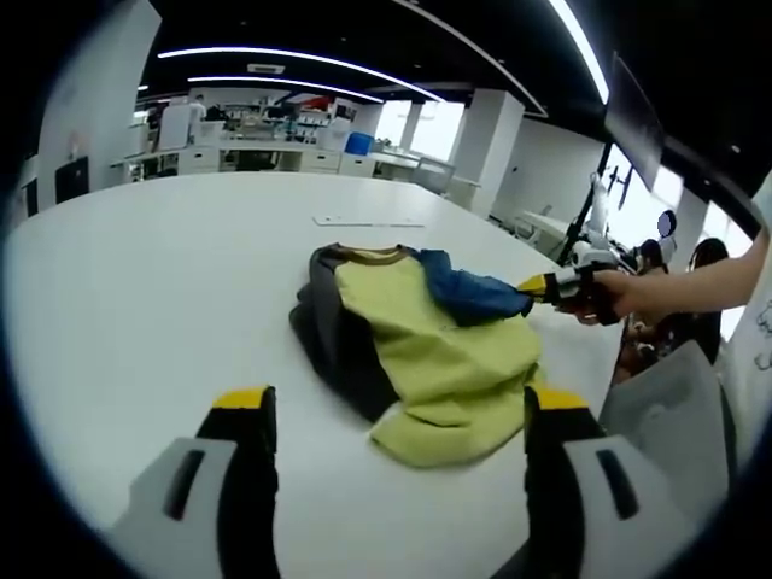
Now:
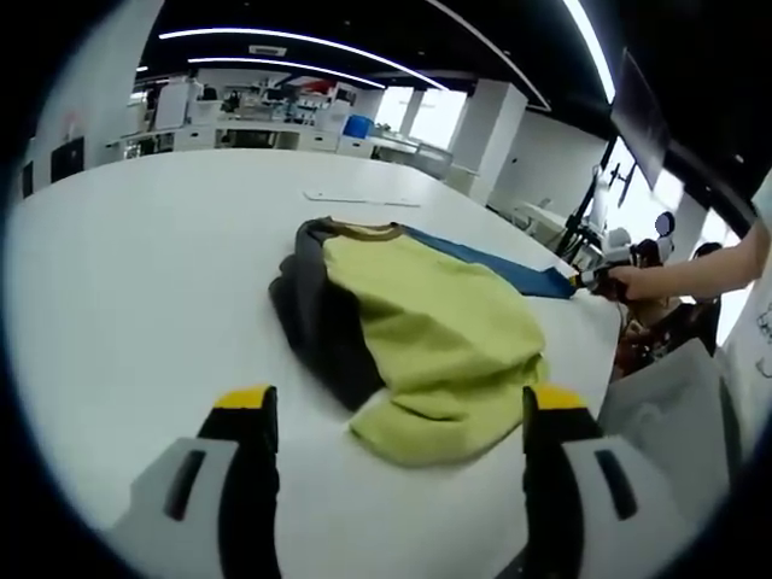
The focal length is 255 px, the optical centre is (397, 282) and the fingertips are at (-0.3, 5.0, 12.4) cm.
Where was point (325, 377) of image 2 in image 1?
[347, 393]
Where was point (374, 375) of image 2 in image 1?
[389, 390]
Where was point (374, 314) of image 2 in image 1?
[386, 336]
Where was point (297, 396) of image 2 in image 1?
[320, 410]
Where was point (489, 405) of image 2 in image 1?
[492, 413]
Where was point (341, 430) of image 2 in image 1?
[363, 439]
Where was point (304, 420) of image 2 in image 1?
[328, 432]
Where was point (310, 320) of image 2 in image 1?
[330, 344]
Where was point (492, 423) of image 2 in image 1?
[495, 428]
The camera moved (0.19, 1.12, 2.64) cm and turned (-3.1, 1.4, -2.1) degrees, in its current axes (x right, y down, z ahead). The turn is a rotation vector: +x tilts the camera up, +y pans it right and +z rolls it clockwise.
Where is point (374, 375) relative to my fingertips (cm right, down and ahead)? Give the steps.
Match in image 1: (389, 390)
Lens distortion: small
Corrected for the turn = (389, 390) rotated by (3.1, -1.4, 2.1) degrees = (379, 374)
Shift in x = 379 − 374 = 5 px, too small to triangulate
Estimated depth ≈ 18.9 cm
Right of the camera ≈ -1.8 cm
Down from the camera ≈ 7.3 cm
From the fingertips = (right, down, depth) − fingertips = (-1.8, 7.3, 18.9) − (-0.3, 5.0, 12.4) = (-1.5, 2.3, 6.5) cm
Between the fingers? no
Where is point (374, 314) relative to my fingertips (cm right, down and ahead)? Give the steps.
Match in image 1: (386, 336)
Lens distortion: small
Corrected for the turn = (386, 336) rotated by (3.1, -1.4, 2.1) degrees = (378, 321)
Shift in y = 321 − 314 = 7 px, too small to triangulate
Estimated depth ≈ 21.3 cm
Right of the camera = (x − centre x) × depth ÷ focal length = (374 − 397) × 21.3 ÷ 255 = -1.9 cm
Down from the camera = (y − centre y) × depth ÷ focal length = (314 − 282) × 21.3 ÷ 255 = 2.7 cm
From the fingertips = (right, down, depth) − fingertips = (-1.9, 2.7, 21.3) − (-0.3, 5.0, 12.4) = (-1.6, -2.3, 8.9) cm
Between the fingers? no
